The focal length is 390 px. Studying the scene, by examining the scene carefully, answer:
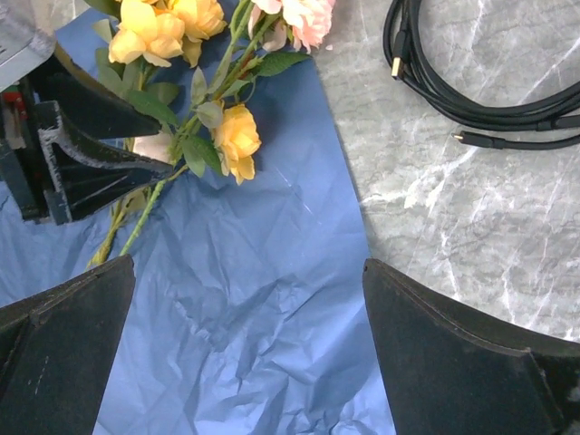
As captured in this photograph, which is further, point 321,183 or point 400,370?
point 321,183

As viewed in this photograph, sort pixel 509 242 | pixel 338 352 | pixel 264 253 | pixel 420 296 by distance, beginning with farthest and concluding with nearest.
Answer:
1. pixel 264 253
2. pixel 338 352
3. pixel 509 242
4. pixel 420 296

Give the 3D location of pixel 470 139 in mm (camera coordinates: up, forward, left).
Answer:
(54, 278, -123)

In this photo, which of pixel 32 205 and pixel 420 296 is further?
pixel 32 205

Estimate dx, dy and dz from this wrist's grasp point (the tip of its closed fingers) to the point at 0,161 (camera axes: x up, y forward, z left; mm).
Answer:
(45, 33, 125)

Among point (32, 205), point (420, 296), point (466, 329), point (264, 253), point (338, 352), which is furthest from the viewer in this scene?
point (264, 253)

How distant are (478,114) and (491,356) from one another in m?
0.24

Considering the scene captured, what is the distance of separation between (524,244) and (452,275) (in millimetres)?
52

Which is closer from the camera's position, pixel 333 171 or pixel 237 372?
pixel 333 171

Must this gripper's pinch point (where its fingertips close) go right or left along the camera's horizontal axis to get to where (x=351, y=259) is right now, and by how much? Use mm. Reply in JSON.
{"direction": "right", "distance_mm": 64}

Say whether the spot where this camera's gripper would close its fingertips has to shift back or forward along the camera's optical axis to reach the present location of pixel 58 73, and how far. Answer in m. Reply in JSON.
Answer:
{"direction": "forward", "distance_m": 0.067}

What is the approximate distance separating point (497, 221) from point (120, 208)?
12.63 inches

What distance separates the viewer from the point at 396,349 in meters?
0.11

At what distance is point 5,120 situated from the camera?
0.17 meters

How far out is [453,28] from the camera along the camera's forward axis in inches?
11.19

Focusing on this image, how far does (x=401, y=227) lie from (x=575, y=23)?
17.1cm

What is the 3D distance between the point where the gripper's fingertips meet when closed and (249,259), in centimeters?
19.3

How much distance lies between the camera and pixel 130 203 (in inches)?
13.80

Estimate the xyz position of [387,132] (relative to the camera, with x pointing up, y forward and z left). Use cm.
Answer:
(6.4, 30.3, -7.3)

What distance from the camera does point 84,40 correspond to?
1.213 feet

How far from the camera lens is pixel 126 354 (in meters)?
0.39

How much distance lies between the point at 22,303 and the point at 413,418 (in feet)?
0.34

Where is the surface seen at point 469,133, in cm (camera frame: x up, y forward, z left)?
(5.8, 28.0, -12.3)

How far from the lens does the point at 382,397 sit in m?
0.32

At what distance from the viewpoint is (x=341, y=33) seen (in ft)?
1.00

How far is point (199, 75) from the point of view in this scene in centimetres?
30.3

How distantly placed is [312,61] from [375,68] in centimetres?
4.9
